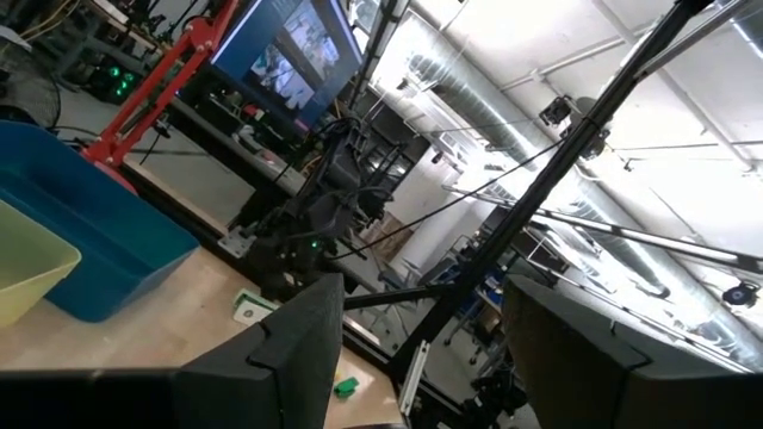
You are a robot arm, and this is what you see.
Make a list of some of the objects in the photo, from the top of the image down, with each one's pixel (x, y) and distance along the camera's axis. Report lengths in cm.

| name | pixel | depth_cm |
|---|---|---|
| computer monitor | [292, 57] | 119.2 |
| black fan | [29, 93] | 207.2 |
| blue plastic bin | [128, 248] | 52.4 |
| green plastic piece | [345, 389] | 59.1 |

